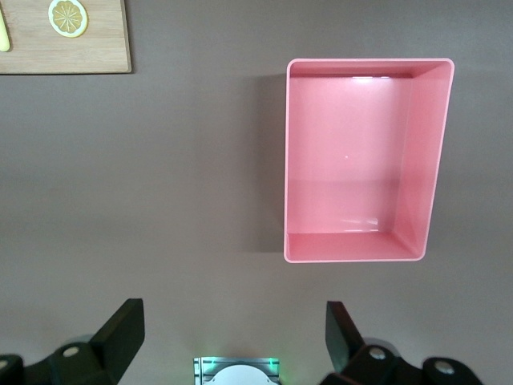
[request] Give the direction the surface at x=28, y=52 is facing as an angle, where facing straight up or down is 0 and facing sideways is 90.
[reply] ~2°
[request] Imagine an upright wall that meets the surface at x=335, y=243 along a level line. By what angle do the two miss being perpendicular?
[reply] ~88°
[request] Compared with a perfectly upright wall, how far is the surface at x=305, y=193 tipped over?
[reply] ~90°
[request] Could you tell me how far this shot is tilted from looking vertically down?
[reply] ~16°
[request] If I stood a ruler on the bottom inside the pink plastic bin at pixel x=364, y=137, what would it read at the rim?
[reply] ~10 cm
